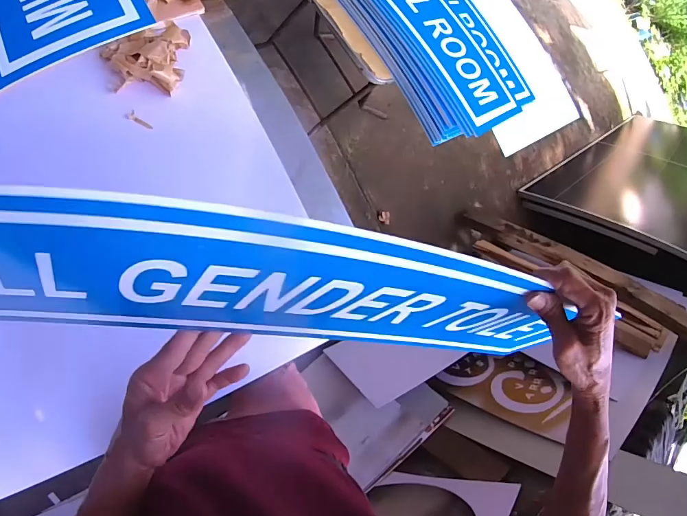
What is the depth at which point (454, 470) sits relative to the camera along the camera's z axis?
108.3 centimetres

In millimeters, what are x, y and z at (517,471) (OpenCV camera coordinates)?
(500, 528, 954)

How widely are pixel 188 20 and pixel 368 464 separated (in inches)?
48.43

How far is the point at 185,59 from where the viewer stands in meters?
0.59

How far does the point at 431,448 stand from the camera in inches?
46.15

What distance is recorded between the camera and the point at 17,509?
2.969 ft

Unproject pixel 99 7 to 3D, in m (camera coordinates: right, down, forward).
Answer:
(-0.251, -0.305, 0.366)

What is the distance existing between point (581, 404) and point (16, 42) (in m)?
0.70

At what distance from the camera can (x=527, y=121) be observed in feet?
3.05

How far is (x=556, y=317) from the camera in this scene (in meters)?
0.34

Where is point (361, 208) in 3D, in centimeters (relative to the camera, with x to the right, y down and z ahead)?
(7.2, -18.3, 158.4)

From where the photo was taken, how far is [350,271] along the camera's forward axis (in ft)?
0.90

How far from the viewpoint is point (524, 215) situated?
1.92 m

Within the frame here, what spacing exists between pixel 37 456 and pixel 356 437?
0.95 metres

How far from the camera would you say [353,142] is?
1584mm
